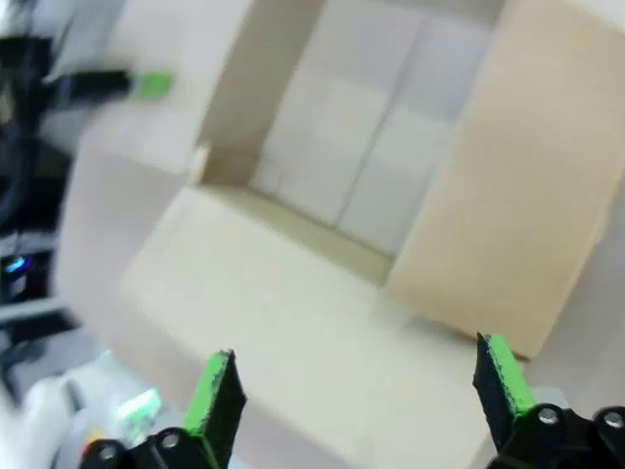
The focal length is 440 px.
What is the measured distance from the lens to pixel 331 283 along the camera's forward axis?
0.362 m

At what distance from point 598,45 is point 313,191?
0.318 m

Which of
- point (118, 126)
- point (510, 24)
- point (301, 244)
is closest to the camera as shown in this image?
point (510, 24)

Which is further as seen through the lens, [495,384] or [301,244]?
[301,244]

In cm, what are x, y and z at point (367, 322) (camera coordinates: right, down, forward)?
(4.3, 7.0, 34.9)

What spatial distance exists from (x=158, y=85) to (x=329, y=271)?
248mm

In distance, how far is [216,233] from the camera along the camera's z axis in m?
0.407

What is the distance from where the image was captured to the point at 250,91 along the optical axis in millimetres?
440

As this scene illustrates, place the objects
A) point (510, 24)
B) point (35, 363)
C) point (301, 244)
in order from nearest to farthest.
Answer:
1. point (510, 24)
2. point (301, 244)
3. point (35, 363)

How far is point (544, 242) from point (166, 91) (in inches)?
14.44

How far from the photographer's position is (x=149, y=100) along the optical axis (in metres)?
0.425

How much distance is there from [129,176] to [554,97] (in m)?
0.563

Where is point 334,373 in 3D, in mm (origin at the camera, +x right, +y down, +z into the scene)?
(18, 117, 363)

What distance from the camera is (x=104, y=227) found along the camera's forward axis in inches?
25.44

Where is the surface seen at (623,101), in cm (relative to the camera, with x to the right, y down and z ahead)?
(20.6, -9.2, 23.7)

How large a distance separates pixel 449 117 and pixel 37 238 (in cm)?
202.4

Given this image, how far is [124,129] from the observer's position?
447 millimetres

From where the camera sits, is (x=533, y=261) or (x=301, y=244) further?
(x=301, y=244)

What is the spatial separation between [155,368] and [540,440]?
616 mm

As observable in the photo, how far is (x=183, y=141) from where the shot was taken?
0.415m

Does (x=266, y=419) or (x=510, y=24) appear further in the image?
(x=266, y=419)

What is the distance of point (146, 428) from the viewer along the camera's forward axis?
2.525 ft

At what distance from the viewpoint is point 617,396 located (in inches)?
13.49
